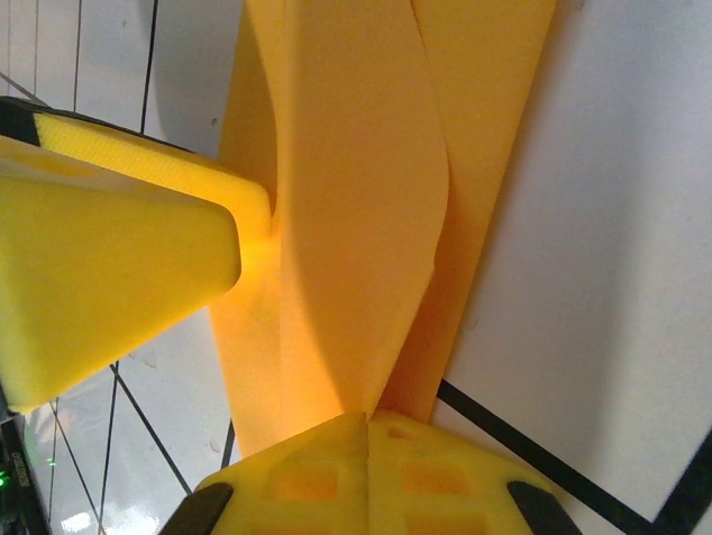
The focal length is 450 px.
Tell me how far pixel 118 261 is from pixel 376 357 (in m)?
0.051

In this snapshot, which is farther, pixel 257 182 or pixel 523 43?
pixel 257 182

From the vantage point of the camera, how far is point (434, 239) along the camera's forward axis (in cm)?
8.2

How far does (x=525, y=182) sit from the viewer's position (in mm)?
72

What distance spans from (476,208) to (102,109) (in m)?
0.207

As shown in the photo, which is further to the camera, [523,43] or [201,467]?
[201,467]

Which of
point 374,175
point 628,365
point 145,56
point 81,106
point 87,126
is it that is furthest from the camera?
point 81,106

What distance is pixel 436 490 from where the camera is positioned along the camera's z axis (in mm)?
71

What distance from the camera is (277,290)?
0.117 meters

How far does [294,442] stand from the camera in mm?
76

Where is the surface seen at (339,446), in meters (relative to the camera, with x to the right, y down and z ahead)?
(-0.003, 0.030, 0.075)

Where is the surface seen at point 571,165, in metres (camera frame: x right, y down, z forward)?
(0.033, -0.015, 0.067)

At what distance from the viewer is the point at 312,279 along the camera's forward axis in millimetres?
103

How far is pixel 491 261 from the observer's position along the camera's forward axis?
77 millimetres

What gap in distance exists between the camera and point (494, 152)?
0.075 metres

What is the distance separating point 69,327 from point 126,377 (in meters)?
0.165

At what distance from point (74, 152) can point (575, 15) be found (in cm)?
11.2

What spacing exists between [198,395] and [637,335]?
138 millimetres

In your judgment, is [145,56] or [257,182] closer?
[257,182]

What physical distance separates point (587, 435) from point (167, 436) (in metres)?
0.161

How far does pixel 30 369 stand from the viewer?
0.060 m

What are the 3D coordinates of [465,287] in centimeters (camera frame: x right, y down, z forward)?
(2.0, 0.4, 8.0)

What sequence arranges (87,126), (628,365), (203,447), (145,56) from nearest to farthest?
(628,365), (87,126), (203,447), (145,56)
